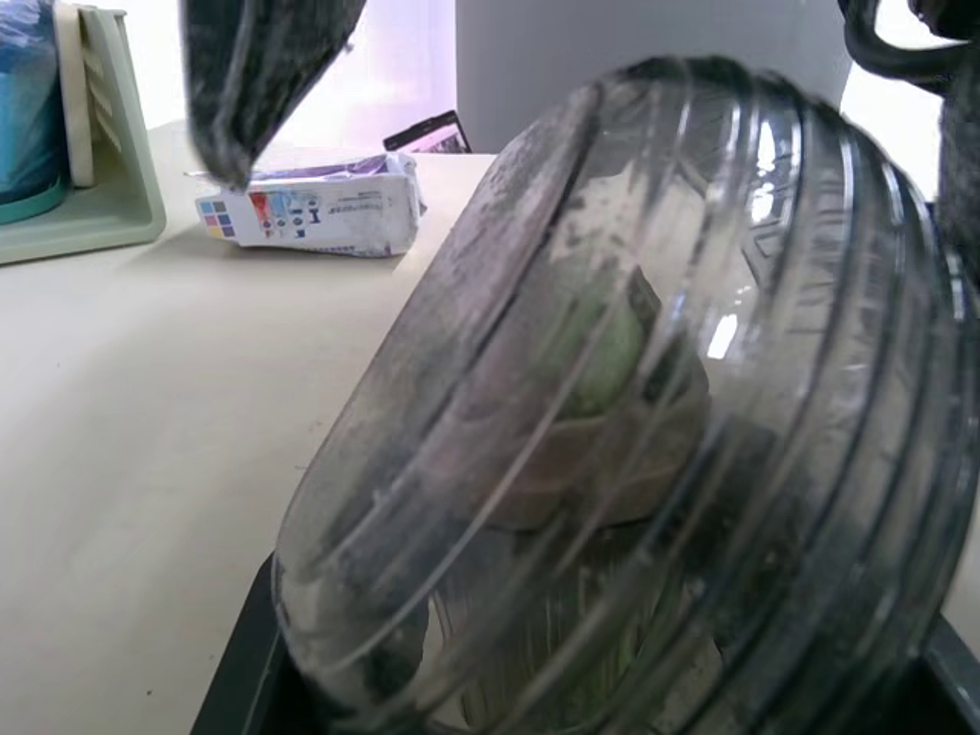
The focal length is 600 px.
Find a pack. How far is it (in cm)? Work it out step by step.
Position in the image: (316, 212)
Edges: (210, 232), (420, 200)
Span in the image = sqrt((420 - 210)^2 + (232 - 200)^2) = 212 px
Physical span: about 13.4 cm
Distance = focal length * physical span / span in the image = 600 * 13.4 / 212 = 37.9 cm
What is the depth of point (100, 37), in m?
0.335
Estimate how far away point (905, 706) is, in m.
0.061
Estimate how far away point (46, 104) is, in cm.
40.3
